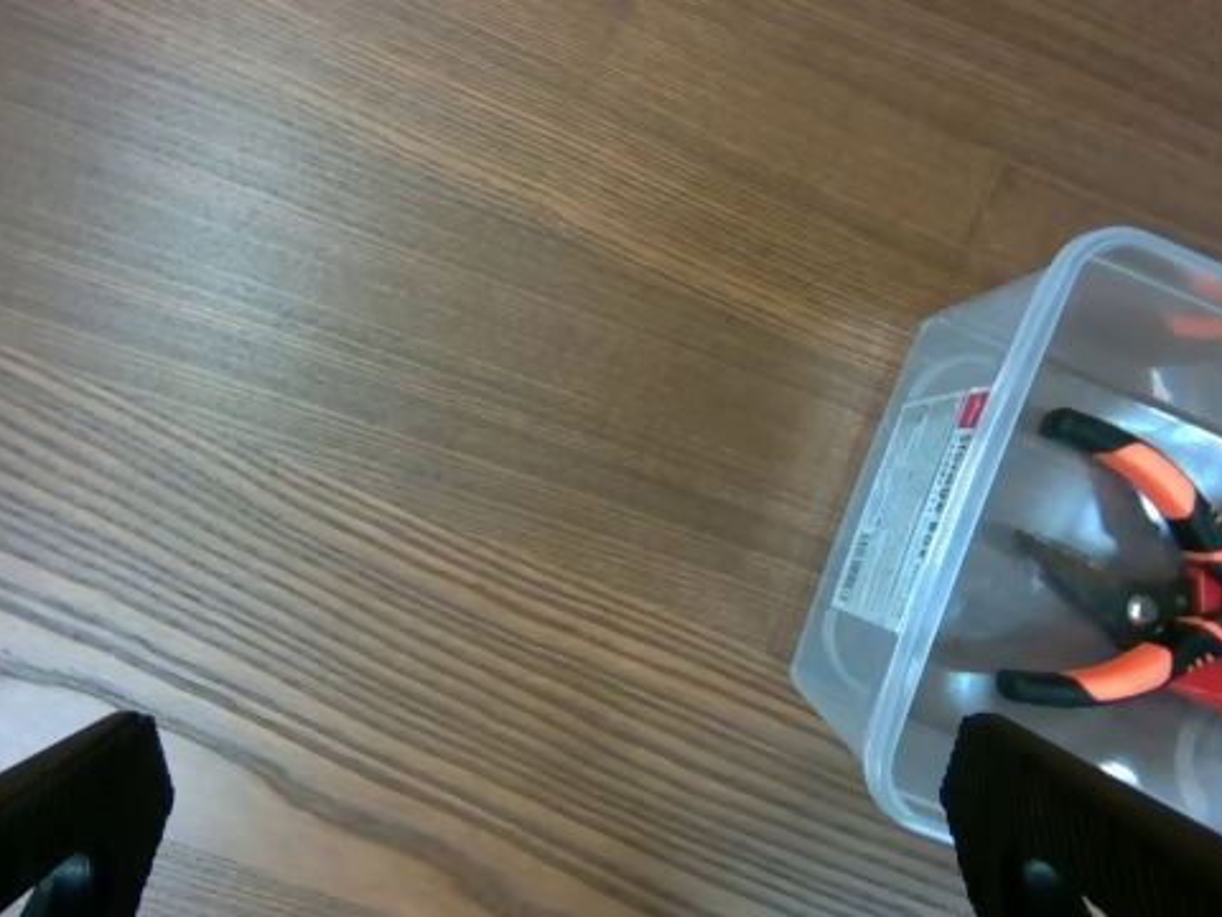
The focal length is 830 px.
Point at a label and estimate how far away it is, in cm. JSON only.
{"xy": [922, 467], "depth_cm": 26.7}
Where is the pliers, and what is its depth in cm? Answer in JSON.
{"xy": [1182, 620], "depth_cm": 32.1}
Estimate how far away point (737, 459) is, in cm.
32.6
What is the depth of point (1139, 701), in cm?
34.4
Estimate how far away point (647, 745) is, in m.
0.326
